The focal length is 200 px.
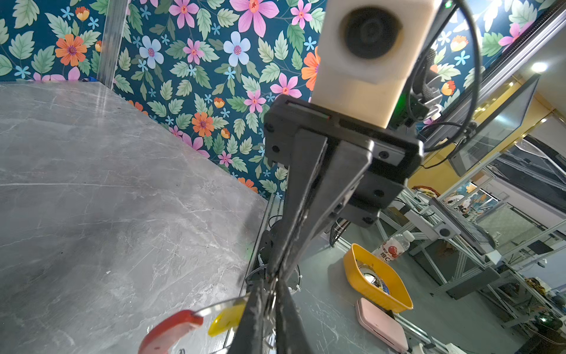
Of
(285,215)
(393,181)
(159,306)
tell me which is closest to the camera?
(285,215)

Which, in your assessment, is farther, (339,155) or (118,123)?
(118,123)

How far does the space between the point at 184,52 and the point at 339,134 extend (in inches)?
28.22

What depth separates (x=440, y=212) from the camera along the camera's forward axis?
0.490 m

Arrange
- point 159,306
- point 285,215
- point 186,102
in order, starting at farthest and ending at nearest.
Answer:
point 186,102 > point 159,306 > point 285,215

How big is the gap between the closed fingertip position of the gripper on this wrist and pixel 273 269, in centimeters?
1.1

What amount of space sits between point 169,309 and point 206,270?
9.7cm

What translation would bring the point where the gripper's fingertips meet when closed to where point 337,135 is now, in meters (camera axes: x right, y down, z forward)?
(0.042, -0.076, 0.030)

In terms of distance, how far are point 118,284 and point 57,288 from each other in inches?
2.84

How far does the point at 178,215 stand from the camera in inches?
18.94

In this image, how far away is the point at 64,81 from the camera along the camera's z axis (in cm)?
59.0

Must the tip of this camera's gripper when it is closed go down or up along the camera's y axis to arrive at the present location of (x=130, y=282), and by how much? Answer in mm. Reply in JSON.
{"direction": "down", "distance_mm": 114}

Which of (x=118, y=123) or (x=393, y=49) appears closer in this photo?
(x=393, y=49)

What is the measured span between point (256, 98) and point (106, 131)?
1.431ft

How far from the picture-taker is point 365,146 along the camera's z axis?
12.0 cm

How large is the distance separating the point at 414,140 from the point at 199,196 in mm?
532

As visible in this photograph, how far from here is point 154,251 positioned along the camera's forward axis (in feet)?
1.287

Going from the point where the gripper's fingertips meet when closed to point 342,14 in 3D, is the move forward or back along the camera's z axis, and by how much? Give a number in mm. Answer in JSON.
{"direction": "back", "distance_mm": 21}

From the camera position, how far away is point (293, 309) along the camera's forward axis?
74 millimetres

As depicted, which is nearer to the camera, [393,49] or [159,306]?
[393,49]

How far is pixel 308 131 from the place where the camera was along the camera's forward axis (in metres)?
0.125

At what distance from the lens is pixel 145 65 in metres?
0.686

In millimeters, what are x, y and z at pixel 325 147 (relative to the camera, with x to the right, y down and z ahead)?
(33, -18, 124)

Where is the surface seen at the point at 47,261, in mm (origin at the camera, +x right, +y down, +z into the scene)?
(-338, 115, 296)

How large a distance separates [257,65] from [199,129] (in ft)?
1.000

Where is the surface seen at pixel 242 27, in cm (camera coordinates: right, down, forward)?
(-8.8, -42.6, 59.3)

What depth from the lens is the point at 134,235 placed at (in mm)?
393
